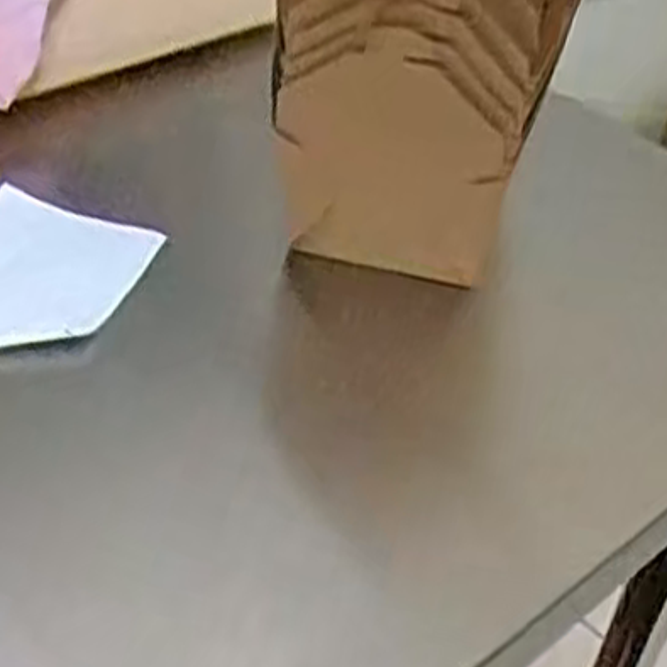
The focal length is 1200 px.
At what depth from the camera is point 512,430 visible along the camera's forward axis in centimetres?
62.6

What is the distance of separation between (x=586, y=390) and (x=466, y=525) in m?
0.108

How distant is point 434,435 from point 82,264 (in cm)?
20.4

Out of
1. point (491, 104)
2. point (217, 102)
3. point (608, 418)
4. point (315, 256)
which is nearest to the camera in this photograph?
point (491, 104)

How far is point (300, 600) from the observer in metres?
0.681

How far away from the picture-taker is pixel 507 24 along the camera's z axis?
17.84 inches

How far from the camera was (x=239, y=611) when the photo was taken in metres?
0.682

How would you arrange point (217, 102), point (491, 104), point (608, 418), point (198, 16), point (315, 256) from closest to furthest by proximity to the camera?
point (491, 104) < point (315, 256) < point (608, 418) < point (217, 102) < point (198, 16)

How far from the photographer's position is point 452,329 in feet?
1.919

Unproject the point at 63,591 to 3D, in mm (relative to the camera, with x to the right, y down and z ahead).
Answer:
(-153, 146, 668)

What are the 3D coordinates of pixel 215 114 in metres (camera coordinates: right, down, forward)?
(-0.067, -0.124, 0.697)

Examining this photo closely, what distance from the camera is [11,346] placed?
1.632 feet

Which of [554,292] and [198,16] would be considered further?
[198,16]

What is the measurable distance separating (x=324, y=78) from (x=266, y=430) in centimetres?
21.7

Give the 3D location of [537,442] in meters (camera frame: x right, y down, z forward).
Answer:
(0.108, 0.058, 0.630)

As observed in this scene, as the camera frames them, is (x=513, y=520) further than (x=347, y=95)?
Yes

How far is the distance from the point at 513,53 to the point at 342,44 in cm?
6.4

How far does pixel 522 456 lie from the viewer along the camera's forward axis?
63.6cm

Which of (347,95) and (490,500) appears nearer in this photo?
(347,95)

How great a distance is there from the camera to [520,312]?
58.2 centimetres

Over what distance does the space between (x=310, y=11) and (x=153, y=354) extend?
0.780ft

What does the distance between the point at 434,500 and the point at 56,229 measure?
24.9 cm

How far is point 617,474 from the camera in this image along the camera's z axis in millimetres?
646
